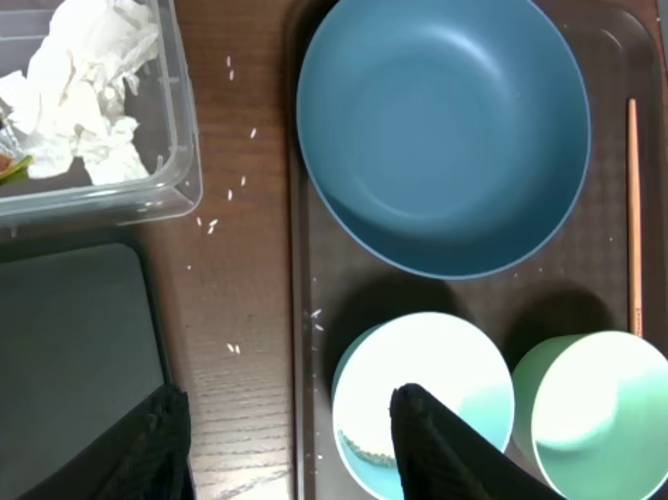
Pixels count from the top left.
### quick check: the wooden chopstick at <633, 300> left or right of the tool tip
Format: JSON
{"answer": "right"}

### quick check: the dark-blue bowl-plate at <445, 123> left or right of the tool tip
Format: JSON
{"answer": "right"}

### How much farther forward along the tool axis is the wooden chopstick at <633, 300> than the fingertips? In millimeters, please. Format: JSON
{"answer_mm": 233}

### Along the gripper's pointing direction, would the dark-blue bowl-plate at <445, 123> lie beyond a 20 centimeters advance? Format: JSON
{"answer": true}

